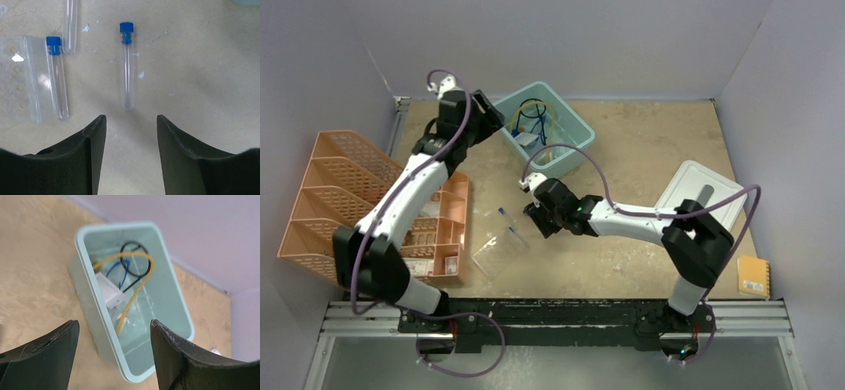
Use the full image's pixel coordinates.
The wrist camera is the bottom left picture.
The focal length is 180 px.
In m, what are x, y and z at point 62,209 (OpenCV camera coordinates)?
(-0.172, -0.211, 0.439)

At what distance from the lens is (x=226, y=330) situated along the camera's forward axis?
0.78 meters

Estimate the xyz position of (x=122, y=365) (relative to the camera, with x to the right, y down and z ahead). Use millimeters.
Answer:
(-13, 122, 289)

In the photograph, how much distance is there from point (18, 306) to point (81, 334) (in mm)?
145

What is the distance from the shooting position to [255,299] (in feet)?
2.59

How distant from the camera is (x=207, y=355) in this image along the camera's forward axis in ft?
0.24

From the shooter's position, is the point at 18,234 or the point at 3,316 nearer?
the point at 3,316

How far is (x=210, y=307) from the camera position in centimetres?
74.0

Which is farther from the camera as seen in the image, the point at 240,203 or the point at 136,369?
the point at 240,203

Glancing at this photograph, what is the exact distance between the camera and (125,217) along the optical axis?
510 mm

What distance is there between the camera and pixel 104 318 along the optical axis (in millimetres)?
288

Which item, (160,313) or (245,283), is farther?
(245,283)

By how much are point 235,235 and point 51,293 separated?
52.4cm

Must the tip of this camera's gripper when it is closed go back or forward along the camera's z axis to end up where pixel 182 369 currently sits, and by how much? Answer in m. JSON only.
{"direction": "back", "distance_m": 0.075}

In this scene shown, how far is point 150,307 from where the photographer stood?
48.6cm

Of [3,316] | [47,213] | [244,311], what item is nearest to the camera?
[3,316]

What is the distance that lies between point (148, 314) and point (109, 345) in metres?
0.20

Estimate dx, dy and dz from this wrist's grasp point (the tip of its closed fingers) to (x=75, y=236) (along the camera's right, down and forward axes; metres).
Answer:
(-0.078, -0.120, 0.143)

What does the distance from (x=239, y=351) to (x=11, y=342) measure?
840mm

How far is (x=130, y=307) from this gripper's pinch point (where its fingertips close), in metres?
0.35

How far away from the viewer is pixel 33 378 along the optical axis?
70 millimetres

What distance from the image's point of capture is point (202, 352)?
0.08m

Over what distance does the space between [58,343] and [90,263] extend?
0.21m

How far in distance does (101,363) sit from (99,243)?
27.9 centimetres

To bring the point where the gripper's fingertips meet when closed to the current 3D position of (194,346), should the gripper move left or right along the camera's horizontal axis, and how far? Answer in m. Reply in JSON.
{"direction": "right", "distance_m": 0.047}

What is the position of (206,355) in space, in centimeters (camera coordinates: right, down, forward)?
(3.3, 2.7, 7.5)

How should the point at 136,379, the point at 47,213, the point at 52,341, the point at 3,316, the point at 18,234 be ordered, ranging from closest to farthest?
the point at 52,341
the point at 136,379
the point at 3,316
the point at 18,234
the point at 47,213
